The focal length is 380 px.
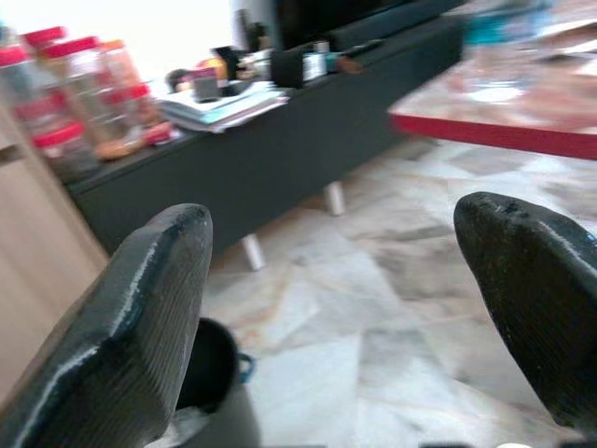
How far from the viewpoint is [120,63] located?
919mm

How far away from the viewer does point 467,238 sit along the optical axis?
0.094 metres

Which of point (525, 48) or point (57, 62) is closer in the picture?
point (525, 48)

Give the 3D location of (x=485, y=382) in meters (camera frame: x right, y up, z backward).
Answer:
(0.429, -0.373, -0.857)

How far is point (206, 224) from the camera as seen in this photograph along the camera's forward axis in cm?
9.3

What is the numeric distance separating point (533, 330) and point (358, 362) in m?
0.956

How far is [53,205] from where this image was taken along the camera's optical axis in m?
0.624

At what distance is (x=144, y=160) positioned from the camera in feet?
2.806

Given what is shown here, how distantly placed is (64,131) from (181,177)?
0.843ft

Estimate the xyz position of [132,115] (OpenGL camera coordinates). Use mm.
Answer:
(-397, 249, -915)

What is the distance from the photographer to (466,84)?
329mm

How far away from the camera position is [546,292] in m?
0.067

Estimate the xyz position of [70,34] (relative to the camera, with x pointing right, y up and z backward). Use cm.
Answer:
(-56.5, 45.9, -94.6)

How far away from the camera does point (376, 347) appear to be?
981 mm

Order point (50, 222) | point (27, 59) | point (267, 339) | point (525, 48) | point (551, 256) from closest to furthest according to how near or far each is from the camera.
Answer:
point (551, 256), point (525, 48), point (50, 222), point (27, 59), point (267, 339)

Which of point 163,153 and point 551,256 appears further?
point 163,153

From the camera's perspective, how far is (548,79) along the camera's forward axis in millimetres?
289

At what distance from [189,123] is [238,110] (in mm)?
135

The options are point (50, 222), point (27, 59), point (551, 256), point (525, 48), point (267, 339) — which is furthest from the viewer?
point (267, 339)

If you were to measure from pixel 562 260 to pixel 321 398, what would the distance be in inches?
36.82

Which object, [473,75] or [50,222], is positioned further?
[50,222]

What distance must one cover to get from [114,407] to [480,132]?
281mm

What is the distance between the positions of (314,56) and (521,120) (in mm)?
911
